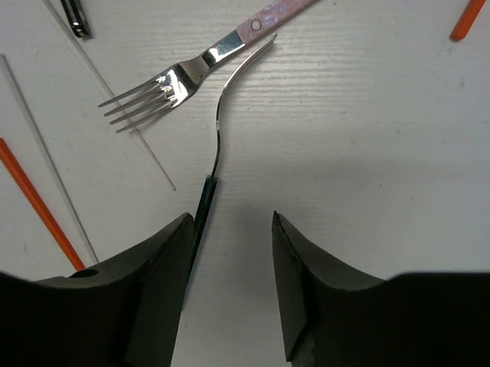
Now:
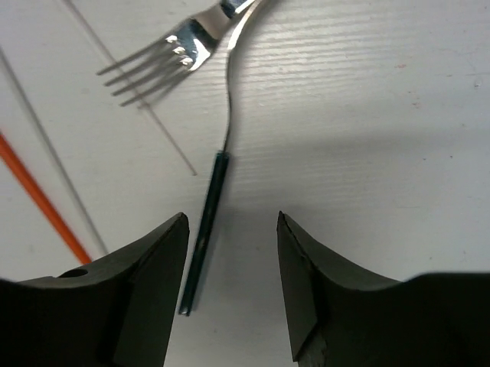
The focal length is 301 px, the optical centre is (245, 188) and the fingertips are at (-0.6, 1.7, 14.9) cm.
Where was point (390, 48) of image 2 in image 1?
[334, 98]
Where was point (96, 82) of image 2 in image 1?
[95, 109]
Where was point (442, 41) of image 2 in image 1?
[372, 96]
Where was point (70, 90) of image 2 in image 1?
[72, 115]
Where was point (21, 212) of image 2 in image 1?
[19, 215]
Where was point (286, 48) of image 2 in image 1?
[253, 93]
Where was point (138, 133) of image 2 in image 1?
[128, 153]
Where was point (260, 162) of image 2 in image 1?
[240, 183]
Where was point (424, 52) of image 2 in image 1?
[359, 103]
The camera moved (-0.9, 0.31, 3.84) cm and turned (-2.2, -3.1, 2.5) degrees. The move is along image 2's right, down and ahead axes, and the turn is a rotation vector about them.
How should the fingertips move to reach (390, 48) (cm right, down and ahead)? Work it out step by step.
Match in image 1: (334, 98)
Lens distortion: small
With the camera's turn undone = (334, 98) rotated by (2.2, 3.1, -2.5) degrees = (349, 79)
Shift in x = 349 − 390 = -41 px
Pixels from centre = 349 − 245 = 104 px
Depth = (focal length × move right − pixels from centre × move ahead) / shift = (301 × (-0.9) − 104 × 3.84) / (-41) = (-270.9 − 399.36) / (-41) = -670.26 / (-41) = 16.3 cm
Right of the camera ≈ 8.0 cm
Down from the camera ≈ -7.7 cm
From the fingertips = (right, down, depth) − fingertips = (8.0, -7.7, 16.3) − (-0.6, 1.7, 14.9) = (8.6, -9.4, 1.4) cm
Is that point where the fingertips would close? no
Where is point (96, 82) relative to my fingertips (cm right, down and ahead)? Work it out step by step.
Match in image 1: (95, 109)
Lens distortion: small
With the camera's turn undone = (95, 109) rotated by (2.2, 3.1, -2.5) degrees = (110, 105)
Shift in y = 105 − 82 = 23 px
Pixels from centre = 105 − 188 = -83 px
Depth = (focal length × move down − pixels from centre × move ahead) / shift = (301 × 0.31 − (-83) × 3.84) / 23 = (93.31 − (-318.72)) / 23 = 412.03 / 23 = 17.9 cm
Right of the camera = (x − centre x) × depth / focal length = (96 − 245) × 17.9 / 301 = -8.9 cm
Down from the camera = (y − centre y) × depth / focal length = (82 − 188) × 17.9 / 301 = -6.3 cm
From the fingertips = (right, down, depth) − fingertips = (-8.9, -6.3, 17.9) − (-0.6, 1.7, 14.9) = (-8.3, -8.0, 3.0) cm
Is that point where the fingertips would close? no
